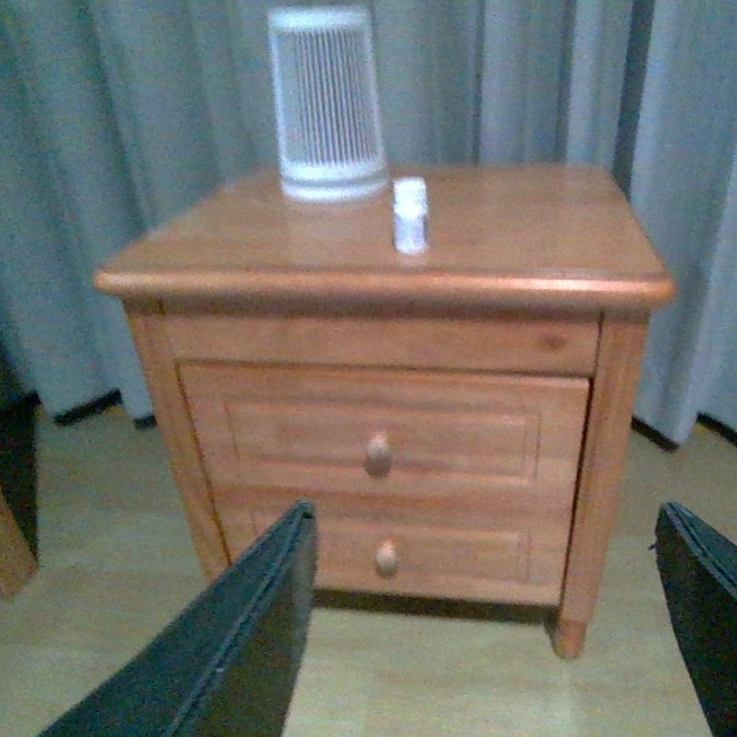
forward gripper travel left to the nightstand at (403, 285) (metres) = 0.399
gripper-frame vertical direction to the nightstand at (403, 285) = down
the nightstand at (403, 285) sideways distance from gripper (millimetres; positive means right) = -33
